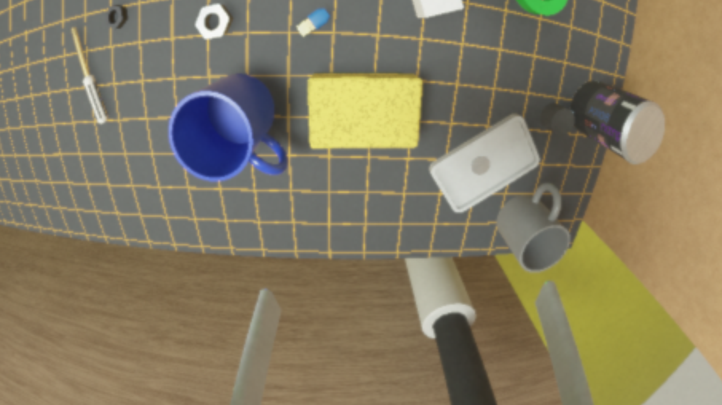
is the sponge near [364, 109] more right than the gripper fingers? No.
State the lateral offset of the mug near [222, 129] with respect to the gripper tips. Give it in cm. Left: 20.0 cm.
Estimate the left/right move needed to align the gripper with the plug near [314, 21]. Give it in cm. Left: 8.5 cm.
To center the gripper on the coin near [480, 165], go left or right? Right.
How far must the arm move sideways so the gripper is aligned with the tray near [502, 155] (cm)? Right: 12.7 cm.
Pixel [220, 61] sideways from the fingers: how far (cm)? Left: 19.2 cm.
